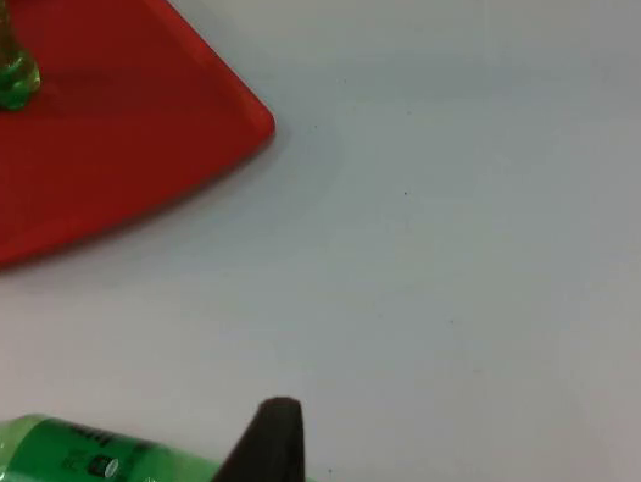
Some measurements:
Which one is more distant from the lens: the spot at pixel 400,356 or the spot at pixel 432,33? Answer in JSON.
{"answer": "spot at pixel 432,33"}

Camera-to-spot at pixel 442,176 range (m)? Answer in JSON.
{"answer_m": 0.536}

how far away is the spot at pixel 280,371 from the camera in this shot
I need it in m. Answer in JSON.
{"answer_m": 0.439}

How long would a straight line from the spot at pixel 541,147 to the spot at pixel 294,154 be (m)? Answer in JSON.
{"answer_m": 0.184}

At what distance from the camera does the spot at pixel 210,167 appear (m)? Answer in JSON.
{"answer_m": 0.530}

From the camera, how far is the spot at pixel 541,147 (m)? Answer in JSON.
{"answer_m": 0.550}

